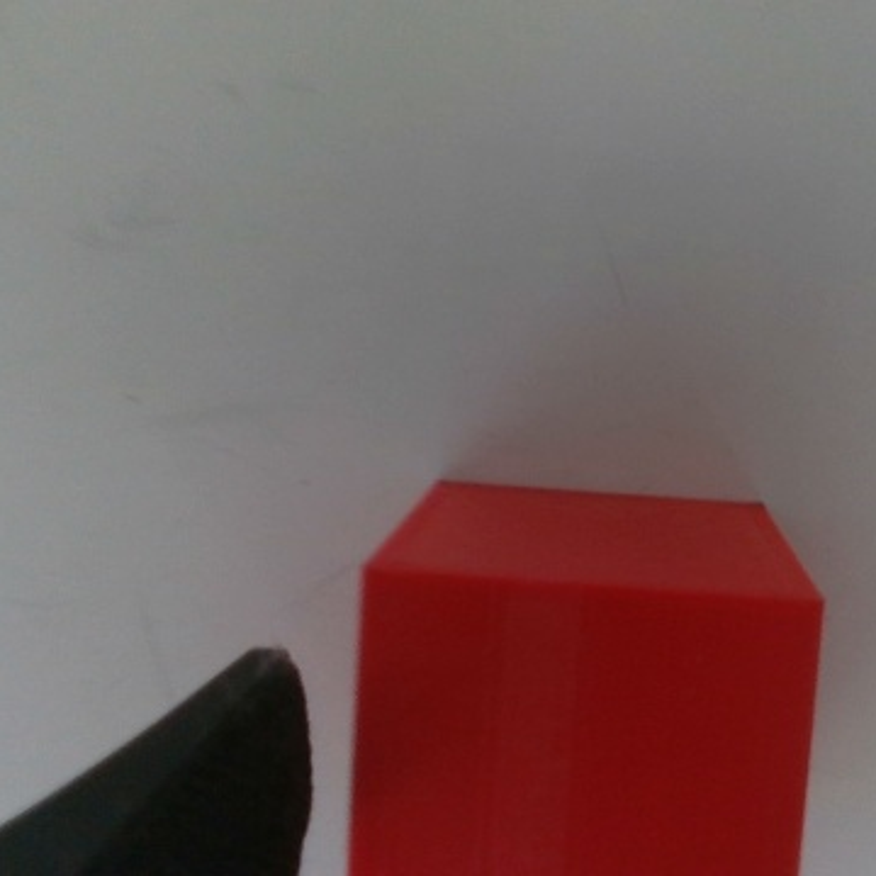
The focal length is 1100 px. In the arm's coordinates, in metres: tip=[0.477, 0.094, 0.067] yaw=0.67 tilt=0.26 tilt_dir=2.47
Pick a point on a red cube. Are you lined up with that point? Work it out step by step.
Red cube: pixel (585, 682)
Spot straight below the gripper: (641, 731)
Error right in the picture ≈ -0.006 m
Error up in the picture ≈ 0.005 m
Picture right, in the arm's axes = (cos(yaw), sin(yaw)) = (cos(0.67), sin(0.67)) = (0.784, 0.621)
Picture up, in the arm's axes = (-sin(yaw), cos(yaw)) = (-0.621, 0.784)
Move = error right · picture right + error up · picture up = -0.006 · (0.784, 0.621) + 0.005 · (-0.621, 0.784) = (-0.008, 0.000) m
Target = tip + move = (0.477, 0.094) + (-0.008, 0.000) = (0.469, 0.094) m
Distance to move = √((-0.008)² + 0.000²) = 0.008 m
Lined up (within 0.02 m)? 0.008 < 0.02, so yes
